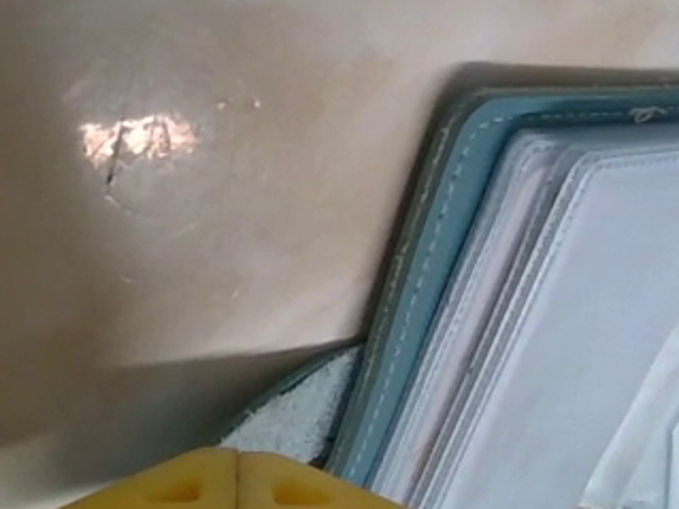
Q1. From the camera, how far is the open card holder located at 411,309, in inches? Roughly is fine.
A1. 5 in

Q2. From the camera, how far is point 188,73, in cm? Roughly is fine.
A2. 8 cm

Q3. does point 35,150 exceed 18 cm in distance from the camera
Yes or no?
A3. no

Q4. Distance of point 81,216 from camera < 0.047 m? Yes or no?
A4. no

